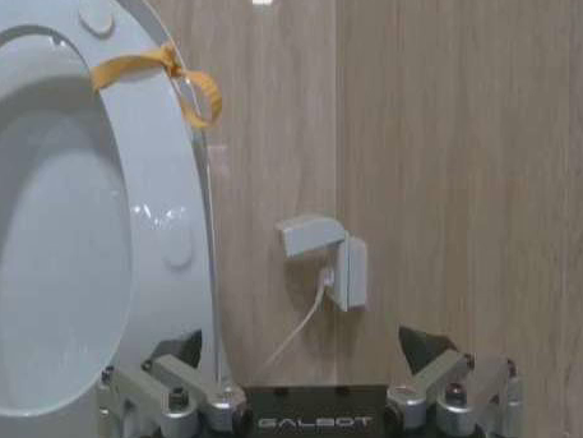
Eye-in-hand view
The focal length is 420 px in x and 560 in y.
Judging by eye, point column 23, row 215 is 48.6 centimeters from the camera.
Point column 475, row 250 sits 50.9 centimeters from the camera.
Between point column 453, row 105 and point column 374, row 313, the one closer to the camera is point column 453, row 105.
The distance from the camera to point column 152, row 221 is 42.6 centimeters.
In this image, the depth of point column 61, row 247 is roughly 49.2 centimeters.
Point column 23, row 215 and point column 374, row 313 are 57.1 centimeters apart.
Point column 248, row 135 lies at roughly 81.4 centimeters from the camera.
